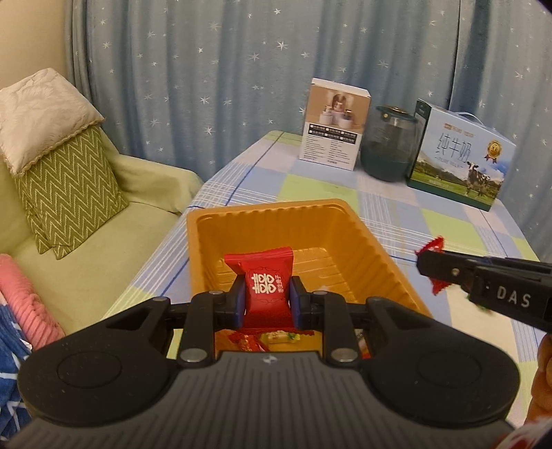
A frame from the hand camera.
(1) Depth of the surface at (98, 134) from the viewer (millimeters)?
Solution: 799 mm
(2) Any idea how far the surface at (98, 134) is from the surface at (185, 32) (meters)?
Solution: 0.501 m
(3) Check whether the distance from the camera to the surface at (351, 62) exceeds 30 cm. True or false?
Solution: True
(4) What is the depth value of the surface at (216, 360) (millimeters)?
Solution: 61 mm
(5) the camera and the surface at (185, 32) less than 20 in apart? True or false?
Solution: False
